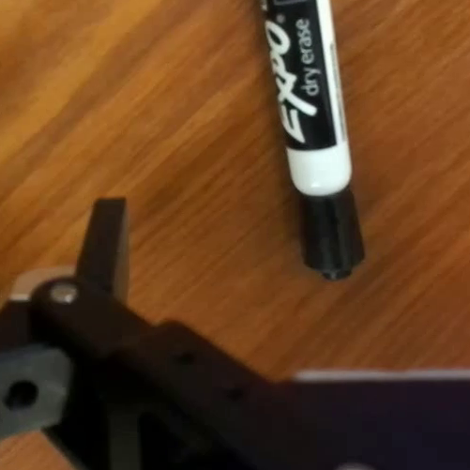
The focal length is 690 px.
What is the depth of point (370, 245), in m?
0.22
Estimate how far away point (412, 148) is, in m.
0.21
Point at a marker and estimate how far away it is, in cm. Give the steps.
Position in the image: (296, 26)
Endpoints: (270, 63), (337, 54)
Size in pixels = sqrt((337 - 270)^2 + (63 - 54)^2) = 68 px
Real size: about 1.9 cm
Distance = focal length * real size / size in pixels = 690 * 1.9 / 68 = 19.3 cm
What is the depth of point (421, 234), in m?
0.22
